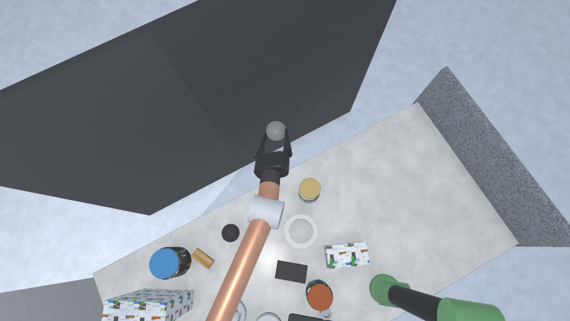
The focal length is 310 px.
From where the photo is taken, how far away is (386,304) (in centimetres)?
83.0

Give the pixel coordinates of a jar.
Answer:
[170, 262]

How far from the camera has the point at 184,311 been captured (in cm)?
88.6

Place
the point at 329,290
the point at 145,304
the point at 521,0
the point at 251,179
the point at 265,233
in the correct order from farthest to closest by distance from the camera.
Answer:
the point at 521,0
the point at 251,179
the point at 329,290
the point at 145,304
the point at 265,233

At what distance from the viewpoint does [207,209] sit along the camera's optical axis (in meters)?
1.69

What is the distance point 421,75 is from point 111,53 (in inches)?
67.80

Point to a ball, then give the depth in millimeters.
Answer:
(230, 232), 955 millimeters

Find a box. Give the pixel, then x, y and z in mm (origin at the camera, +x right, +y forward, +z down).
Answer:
(291, 271), at (21, 954, 341)

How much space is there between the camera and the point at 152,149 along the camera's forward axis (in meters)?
1.06

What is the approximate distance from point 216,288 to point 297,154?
943 millimetres

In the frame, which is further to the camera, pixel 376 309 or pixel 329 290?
pixel 376 309

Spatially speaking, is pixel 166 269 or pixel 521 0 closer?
pixel 166 269

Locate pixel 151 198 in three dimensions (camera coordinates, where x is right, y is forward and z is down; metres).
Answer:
(-0.633, 1.468, 0.179)

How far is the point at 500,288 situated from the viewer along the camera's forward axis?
154.5 cm

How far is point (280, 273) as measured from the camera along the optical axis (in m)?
0.95

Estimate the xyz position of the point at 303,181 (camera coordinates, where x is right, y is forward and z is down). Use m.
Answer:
(0.057, 0.941, 0.065)

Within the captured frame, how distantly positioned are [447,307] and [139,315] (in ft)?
2.24

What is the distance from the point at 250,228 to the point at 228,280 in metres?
0.12

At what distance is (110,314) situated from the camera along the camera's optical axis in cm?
75.8

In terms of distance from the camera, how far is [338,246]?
0.92 metres
